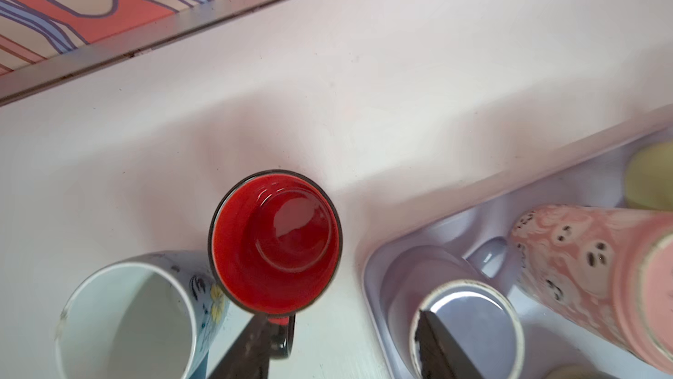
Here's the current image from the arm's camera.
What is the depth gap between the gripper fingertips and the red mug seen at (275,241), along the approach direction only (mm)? 160 millimetres in the pointing direction.
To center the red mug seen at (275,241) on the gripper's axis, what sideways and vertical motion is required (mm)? Move 60 millimetres to the left and 104 millimetres down.
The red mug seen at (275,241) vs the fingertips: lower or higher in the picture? In the picture, the red mug seen at (275,241) appears higher than the fingertips.
